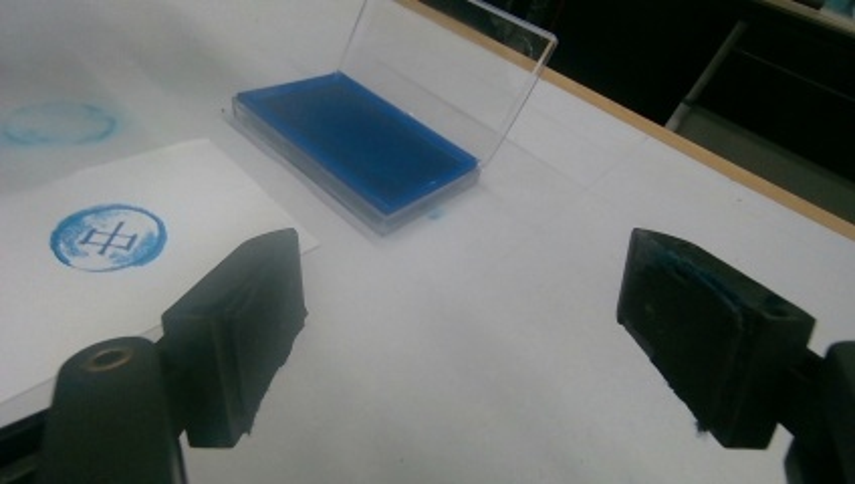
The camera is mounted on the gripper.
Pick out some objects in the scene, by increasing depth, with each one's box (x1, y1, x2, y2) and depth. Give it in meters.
1. white paper sheet: [0, 139, 317, 403], 0.180 m
2. blue ink pad: [50, 204, 167, 272], 0.190 m
3. blue ink pad: [2, 101, 117, 145], 0.236 m
4. blue ink pad: [234, 73, 480, 232], 0.252 m

